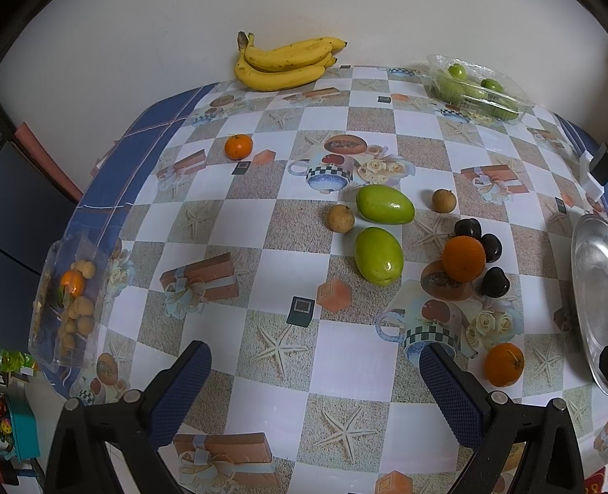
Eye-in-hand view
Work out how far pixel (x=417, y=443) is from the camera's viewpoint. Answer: 13.8 cm
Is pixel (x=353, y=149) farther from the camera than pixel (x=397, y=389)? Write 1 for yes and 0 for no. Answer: 1
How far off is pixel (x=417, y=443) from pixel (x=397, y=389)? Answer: 5.3 cm
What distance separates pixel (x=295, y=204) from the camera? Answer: 26.7 cm
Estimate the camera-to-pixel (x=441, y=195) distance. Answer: 21.9 cm
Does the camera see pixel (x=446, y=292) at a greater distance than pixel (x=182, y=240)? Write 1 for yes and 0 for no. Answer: 0
